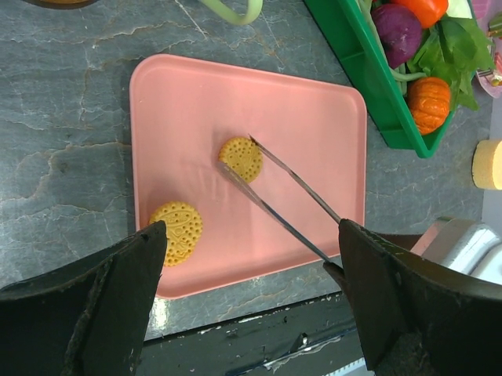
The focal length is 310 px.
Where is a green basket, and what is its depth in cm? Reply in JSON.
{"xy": [340, 21], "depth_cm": 34.5}
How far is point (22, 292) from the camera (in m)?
0.07
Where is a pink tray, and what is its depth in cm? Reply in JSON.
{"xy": [190, 105], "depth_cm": 29.0}
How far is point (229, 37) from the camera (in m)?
0.31
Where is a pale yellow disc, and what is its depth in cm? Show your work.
Pixel: (182, 218)
Opposite edges: (169, 202), (187, 257)
Span in pixels = √((187 − 169)² + (257 − 202)²) = 58 px
Physical span ≈ 5.4 cm
Depth = focal length × physical span / span in pixels = 310 × 5.4 / 58 = 28.9 cm
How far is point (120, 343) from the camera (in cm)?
9.9
